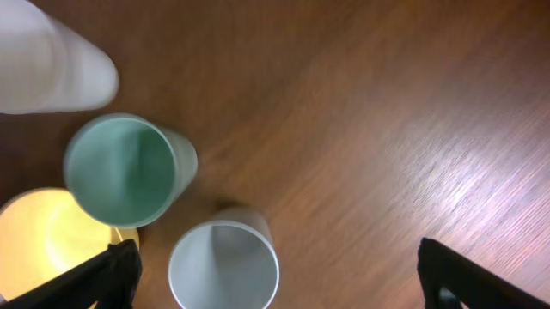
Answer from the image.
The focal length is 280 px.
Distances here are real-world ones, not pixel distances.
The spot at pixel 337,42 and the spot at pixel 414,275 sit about 9.5 in from each other.
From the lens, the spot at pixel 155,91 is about 10.5 in away.
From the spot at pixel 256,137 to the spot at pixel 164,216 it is 4.8 in.
